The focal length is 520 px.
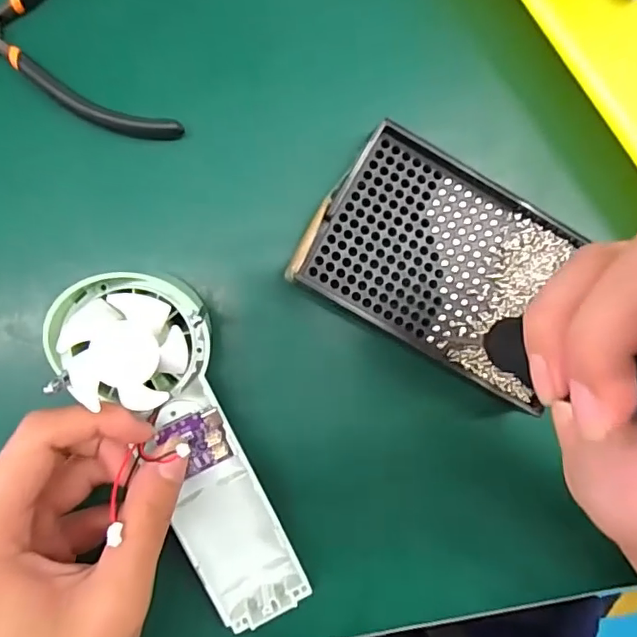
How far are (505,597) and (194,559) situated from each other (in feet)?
0.53

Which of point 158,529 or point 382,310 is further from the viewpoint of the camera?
point 382,310

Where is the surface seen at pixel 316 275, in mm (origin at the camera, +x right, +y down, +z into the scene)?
(-1, -21, 250)

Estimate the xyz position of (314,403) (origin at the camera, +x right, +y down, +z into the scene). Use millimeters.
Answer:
(-2, 46, 289)

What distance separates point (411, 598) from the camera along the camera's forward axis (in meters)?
0.28

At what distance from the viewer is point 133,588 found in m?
0.19

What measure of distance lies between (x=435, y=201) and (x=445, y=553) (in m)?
0.18

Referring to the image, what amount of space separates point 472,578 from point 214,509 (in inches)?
5.58

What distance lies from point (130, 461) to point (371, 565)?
0.14m

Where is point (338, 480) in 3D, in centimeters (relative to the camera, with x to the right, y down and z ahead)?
(1.1, 8.7, 28.8)

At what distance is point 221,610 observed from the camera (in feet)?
0.81

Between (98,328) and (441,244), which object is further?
(441,244)

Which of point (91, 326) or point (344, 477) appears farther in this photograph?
point (344, 477)

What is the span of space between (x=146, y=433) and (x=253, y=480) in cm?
5.3

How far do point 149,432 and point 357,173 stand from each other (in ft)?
0.50

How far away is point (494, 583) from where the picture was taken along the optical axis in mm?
280

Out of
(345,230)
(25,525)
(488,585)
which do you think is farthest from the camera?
(488,585)

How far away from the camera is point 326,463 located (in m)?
0.29

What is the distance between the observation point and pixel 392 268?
255 millimetres

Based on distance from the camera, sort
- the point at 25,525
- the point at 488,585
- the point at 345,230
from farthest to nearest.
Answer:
the point at 488,585
the point at 345,230
the point at 25,525

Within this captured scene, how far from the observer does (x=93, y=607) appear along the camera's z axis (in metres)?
0.18

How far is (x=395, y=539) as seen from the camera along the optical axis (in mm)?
287

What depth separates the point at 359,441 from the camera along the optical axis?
11.55 inches
